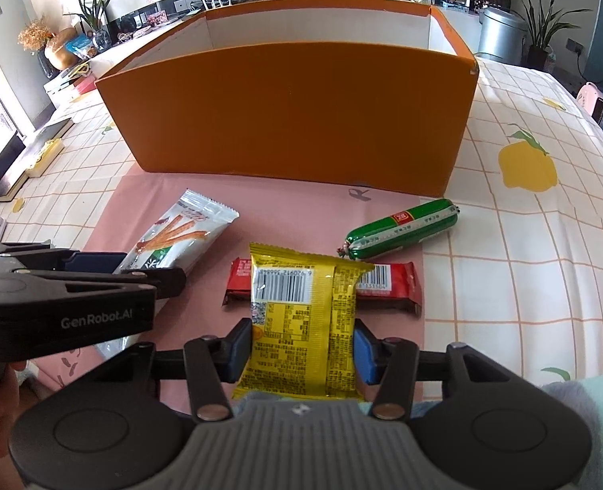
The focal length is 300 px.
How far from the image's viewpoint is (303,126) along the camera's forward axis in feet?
0.645

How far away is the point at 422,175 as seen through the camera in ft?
0.675

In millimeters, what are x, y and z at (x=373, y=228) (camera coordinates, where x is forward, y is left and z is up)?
(185, -45, 11)

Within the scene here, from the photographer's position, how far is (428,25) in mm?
256

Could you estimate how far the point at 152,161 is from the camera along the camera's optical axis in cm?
26.3

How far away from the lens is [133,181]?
0.274 meters

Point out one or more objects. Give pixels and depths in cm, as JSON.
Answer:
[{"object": "round metal bin", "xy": [500, 33], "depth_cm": 94.0}]

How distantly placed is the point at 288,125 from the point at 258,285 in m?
0.120

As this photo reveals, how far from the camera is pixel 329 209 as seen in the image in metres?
0.222

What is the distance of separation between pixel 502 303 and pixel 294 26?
368 mm

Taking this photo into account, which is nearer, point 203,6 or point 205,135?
point 205,135

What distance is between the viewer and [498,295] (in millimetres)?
169

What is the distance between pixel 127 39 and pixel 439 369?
231.1 centimetres

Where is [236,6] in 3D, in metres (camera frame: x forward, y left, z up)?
(0.286, 0.083, 0.306)

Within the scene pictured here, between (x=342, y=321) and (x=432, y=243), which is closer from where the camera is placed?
(x=342, y=321)

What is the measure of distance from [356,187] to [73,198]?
12.69 inches

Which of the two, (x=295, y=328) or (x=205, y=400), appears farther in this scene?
(x=295, y=328)

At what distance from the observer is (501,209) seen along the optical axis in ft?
0.685
